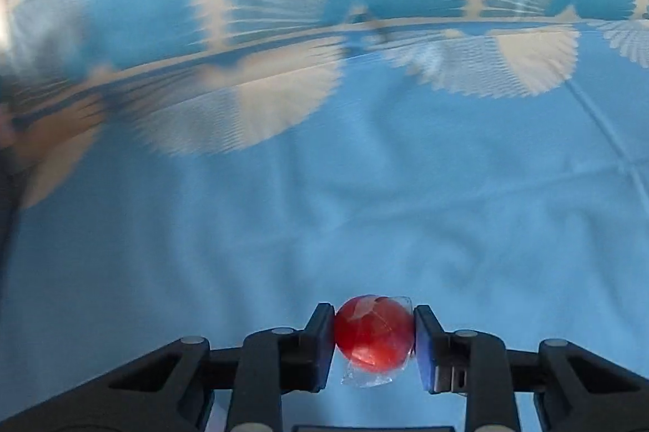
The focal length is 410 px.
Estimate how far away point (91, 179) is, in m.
0.365
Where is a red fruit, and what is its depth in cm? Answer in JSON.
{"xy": [373, 328], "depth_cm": 13.2}
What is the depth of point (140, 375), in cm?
7.7
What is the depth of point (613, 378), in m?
0.076
